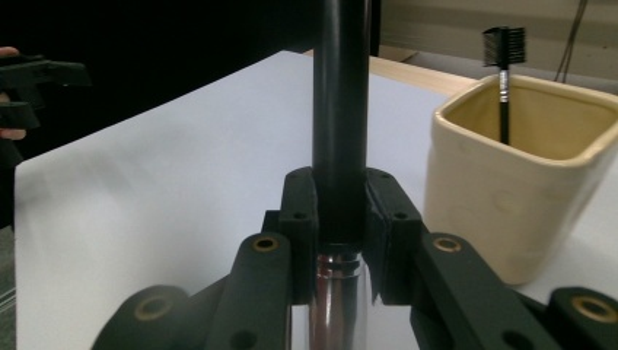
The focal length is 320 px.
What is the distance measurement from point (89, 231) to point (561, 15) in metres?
1.490

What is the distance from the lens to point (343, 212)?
83 mm

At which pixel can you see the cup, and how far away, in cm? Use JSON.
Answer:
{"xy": [518, 197], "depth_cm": 16.3}

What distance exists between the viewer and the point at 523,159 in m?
0.151

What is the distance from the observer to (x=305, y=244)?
69mm

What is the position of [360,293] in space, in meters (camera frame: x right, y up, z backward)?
(0.014, -0.032, -0.084)

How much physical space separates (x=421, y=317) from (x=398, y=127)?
332 mm

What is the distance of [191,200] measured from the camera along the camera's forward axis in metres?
0.338

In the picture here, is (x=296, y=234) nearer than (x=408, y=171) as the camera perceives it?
Yes

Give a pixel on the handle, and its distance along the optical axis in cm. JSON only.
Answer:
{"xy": [338, 110], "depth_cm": 8.0}

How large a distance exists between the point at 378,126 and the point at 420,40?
4.528 ft

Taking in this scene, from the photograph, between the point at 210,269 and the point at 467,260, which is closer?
the point at 467,260

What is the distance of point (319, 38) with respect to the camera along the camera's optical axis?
81mm

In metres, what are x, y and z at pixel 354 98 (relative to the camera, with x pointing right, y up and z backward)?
(0.012, 0.019, -0.080)

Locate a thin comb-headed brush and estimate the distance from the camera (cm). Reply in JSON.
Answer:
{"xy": [502, 50], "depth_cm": 20.4}

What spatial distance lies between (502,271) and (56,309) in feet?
1.121

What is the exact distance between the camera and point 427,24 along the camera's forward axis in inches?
57.83

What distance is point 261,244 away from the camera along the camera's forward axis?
0.068 m

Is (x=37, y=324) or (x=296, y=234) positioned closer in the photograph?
(x=296, y=234)

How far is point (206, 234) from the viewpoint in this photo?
296mm
